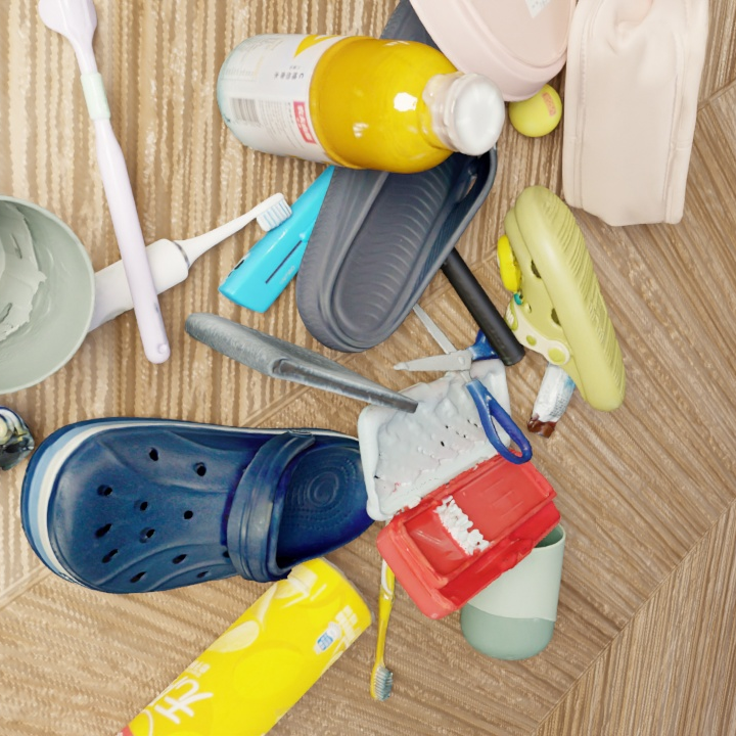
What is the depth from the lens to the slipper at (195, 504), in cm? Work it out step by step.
Edge pixels: (21, 504), (366, 504)
Actual span parallel to the image plane: about 21.0 cm
Apparent span = 366 - 21 = 345 px
Focal length: about 940 px
Depth = focal length * actual span / apparent span = 940 * 21.0 / 345 = 57.2 cm
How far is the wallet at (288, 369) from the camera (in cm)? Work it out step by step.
Edge pixels: (185, 323), (414, 410)
Actual span parallel to the image plane: about 15.0 cm
Apparent span = sqrt((414 - 185)^2 + (410 - 323)^2) = 245 px
Depth = focal length * actual span / apparent span = 940 * 15.0 / 245 = 57.6 cm
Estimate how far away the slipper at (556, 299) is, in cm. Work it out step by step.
Edge pixels: (527, 187), (600, 410)
Actual span parallel to the image plane: about 18.5 cm
Apparent span = sqrt((600 - 527)^2 + (410 - 187)^2) = 235 px
Depth = focal length * actual span / apparent span = 940 * 18.5 / 235 = 74.0 cm
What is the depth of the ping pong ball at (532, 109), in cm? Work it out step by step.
Edge pixels: (511, 124), (561, 99)
Actual span parallel to the image plane: about 4.2 cm
Apparent span = sqrt((561 - 511)^2 + (124 - 99)^2) = 56 px
Depth = focal length * actual span / apparent span = 940 * 4.2 / 56 = 70.5 cm
